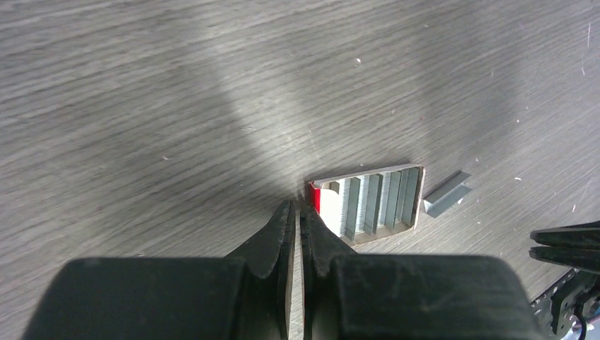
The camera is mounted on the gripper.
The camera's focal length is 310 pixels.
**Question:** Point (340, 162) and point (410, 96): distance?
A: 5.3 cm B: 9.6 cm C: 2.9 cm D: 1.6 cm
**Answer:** A: 5.3 cm

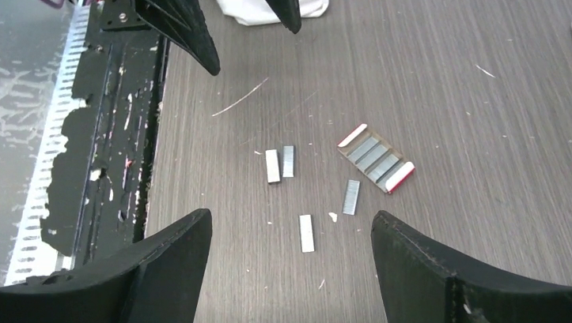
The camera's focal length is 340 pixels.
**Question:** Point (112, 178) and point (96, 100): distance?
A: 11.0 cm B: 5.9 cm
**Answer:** A: 11.0 cm

